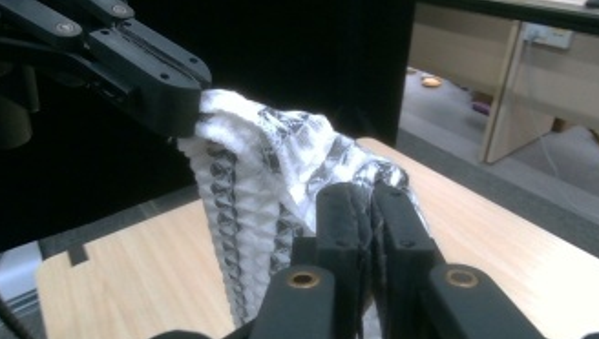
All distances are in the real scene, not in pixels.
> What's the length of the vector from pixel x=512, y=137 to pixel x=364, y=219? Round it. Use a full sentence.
The Euclidean distance from pixel x=512, y=137 to pixel x=364, y=219 measures 80 inches.
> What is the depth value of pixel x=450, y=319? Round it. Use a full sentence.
Pixel x=450, y=319 sits 2 inches from the camera.
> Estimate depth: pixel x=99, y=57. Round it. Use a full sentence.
Measured from the camera, pixel x=99, y=57 is 5 inches away.
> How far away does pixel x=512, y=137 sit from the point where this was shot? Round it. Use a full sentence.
The scene depth at pixel x=512, y=137 is 73 inches.
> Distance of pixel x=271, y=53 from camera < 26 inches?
no
